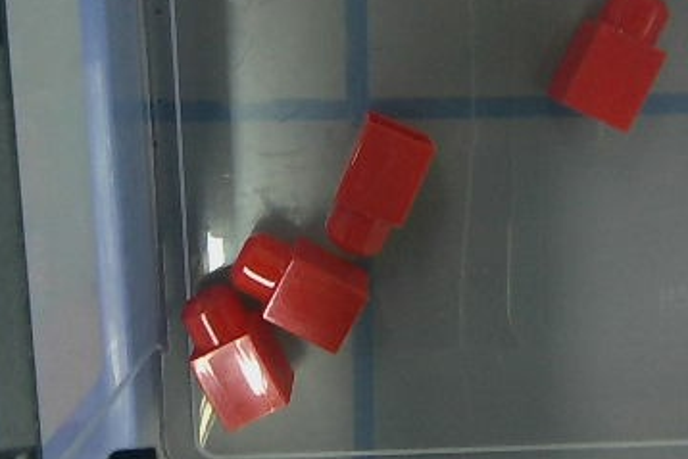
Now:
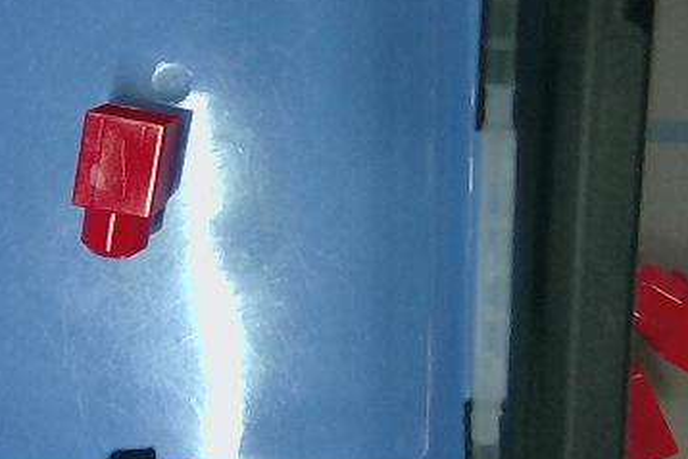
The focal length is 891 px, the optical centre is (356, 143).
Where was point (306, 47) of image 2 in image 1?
out of view
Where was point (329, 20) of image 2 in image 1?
out of view
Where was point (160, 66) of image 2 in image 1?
out of view
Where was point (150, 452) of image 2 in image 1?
on the gripper
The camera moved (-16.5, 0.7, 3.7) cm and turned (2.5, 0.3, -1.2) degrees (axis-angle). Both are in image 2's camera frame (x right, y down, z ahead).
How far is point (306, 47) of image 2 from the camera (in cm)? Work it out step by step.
Same point in image 1: out of view, so can't triangulate
Estimated depth ~ 36.6 cm
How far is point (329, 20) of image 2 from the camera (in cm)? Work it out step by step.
Same point in image 1: out of view, so can't triangulate
Estimated depth ~ 36.5 cm
